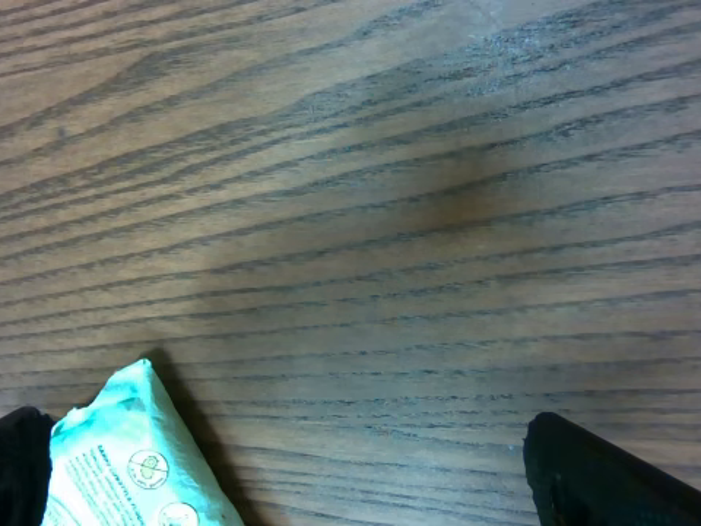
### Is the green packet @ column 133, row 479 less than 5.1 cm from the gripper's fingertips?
no

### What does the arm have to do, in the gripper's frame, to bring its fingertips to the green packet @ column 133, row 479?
left 5.2 cm, down 5.3 cm, forward 3.4 cm

